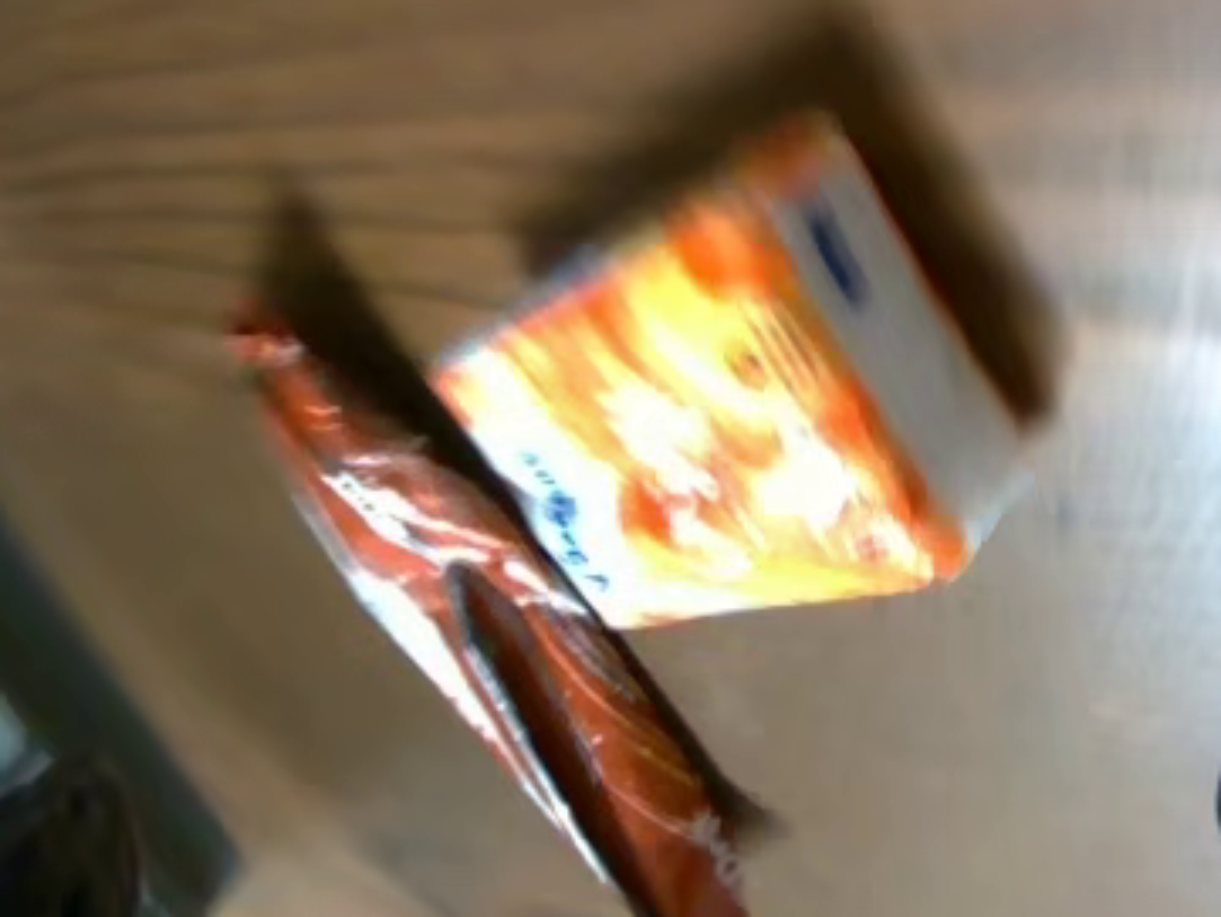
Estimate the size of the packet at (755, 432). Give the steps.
Real size ~ 5.0 cm
Edges: (627, 245), (866, 594)
Size in the image = sqrt((866 - 627)**2 + (594 - 245)**2) = 423 px
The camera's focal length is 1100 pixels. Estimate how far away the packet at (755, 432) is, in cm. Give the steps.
Distance from the camera = focal length * real size / size in the image = 1100 * 5.0 / 423 = 13.0 cm
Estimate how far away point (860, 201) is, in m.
0.127
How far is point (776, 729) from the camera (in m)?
0.217
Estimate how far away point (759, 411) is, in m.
0.125
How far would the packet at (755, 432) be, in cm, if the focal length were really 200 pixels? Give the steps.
Distance from the camera = focal length * real size / size in the image = 200 * 5.0 / 423 = 2.4 cm
